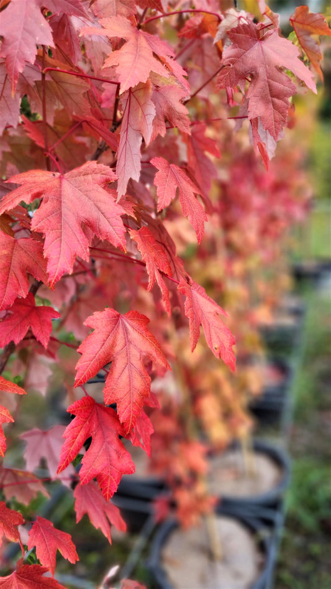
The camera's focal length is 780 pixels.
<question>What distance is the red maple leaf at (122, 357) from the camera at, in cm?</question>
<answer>Looks like 63.7 centimeters.</answer>
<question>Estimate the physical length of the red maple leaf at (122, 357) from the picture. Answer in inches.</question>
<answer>I'd guess 3.9 inches.</answer>
